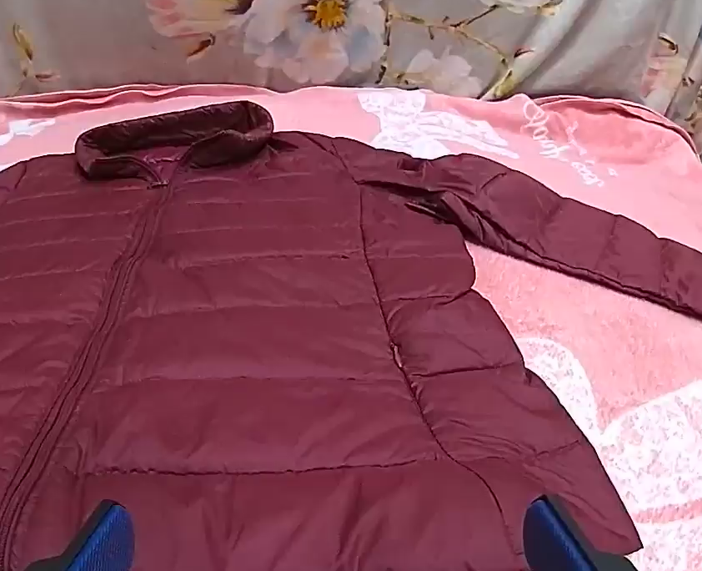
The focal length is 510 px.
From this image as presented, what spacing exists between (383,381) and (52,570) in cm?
20.2

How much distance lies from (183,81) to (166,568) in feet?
2.484

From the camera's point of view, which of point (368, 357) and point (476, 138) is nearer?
point (368, 357)

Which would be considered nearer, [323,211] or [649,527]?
[649,527]

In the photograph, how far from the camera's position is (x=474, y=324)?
0.305 m

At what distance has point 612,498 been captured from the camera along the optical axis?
202 millimetres

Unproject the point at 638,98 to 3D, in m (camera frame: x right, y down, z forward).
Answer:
(0.527, -0.365, 0.807)

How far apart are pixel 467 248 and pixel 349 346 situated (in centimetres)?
18.3

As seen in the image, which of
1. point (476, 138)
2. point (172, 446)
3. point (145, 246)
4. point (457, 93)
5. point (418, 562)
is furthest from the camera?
point (457, 93)

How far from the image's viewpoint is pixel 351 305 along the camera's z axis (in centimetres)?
31.7

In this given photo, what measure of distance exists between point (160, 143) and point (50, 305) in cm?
33.0

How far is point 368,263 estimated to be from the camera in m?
0.366

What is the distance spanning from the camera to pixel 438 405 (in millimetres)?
247

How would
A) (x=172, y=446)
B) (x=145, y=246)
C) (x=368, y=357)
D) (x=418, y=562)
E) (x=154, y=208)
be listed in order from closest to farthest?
(x=418, y=562) < (x=172, y=446) < (x=368, y=357) < (x=145, y=246) < (x=154, y=208)

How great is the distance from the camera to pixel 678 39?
0.724 meters

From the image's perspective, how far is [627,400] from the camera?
28.1cm

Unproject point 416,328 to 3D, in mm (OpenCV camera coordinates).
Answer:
(38, 24, 298)

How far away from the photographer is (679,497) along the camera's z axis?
219 mm

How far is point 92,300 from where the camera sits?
0.308 m

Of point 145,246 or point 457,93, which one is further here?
point 457,93

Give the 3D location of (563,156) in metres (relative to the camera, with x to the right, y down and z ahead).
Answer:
(0.313, -0.199, 0.708)

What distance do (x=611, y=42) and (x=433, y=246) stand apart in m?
0.661

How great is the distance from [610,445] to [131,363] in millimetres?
265
